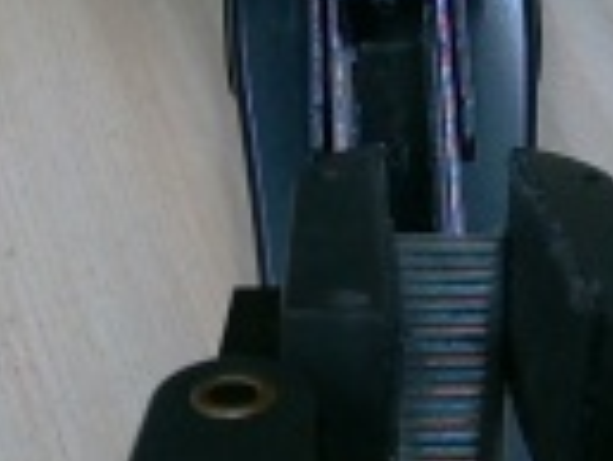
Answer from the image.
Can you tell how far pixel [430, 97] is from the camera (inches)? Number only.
5.3

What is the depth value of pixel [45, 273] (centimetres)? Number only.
17.9

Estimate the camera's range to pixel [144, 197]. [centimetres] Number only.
18.1

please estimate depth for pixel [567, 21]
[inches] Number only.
7.2

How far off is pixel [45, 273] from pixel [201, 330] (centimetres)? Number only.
2.9

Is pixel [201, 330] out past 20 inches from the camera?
no

